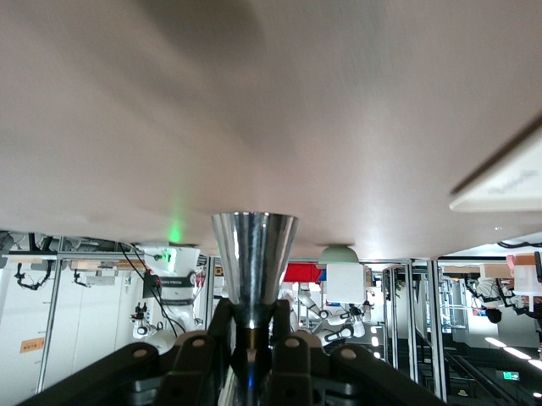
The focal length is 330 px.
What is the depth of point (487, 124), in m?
0.204
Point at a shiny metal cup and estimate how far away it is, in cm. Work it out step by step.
Pixel: (255, 240)
Endpoints: (255, 212), (255, 328)
Span in the image = 328 − 212 = 116 px
Real span ≈ 5.1 cm
Depth = focal length × real span ÷ span in the image = 330 × 5.1 ÷ 116 = 14.5 cm
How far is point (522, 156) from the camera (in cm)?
22.5
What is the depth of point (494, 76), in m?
0.156
